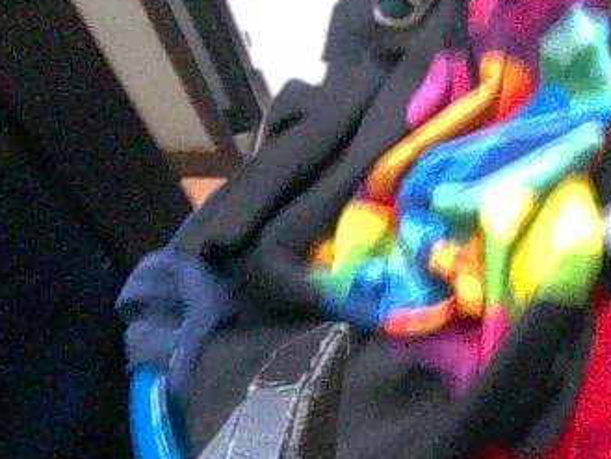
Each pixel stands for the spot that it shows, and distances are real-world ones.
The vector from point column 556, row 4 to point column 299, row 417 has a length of 11.1 in.
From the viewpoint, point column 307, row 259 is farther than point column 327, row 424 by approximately 10.2 in.
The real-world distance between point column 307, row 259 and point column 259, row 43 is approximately 37.4 in.
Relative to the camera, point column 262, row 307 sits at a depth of 13.9 in.
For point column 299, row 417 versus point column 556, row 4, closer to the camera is point column 299, row 417.
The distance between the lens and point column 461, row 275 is 12.2 in.
